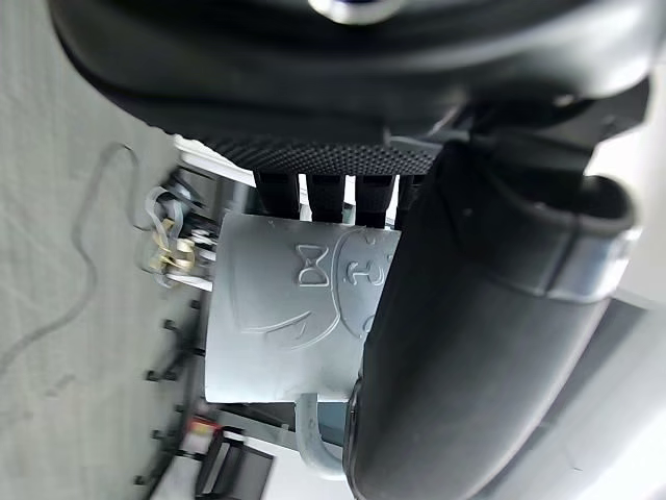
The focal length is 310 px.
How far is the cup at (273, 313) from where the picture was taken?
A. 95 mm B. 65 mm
A
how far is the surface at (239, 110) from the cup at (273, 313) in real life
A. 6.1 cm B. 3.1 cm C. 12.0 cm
A
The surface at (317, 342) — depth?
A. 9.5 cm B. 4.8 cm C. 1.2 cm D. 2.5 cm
A
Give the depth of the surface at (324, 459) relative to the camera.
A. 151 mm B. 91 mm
B
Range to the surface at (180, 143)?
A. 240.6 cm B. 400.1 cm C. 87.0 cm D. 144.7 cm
D
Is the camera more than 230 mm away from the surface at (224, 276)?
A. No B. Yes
A
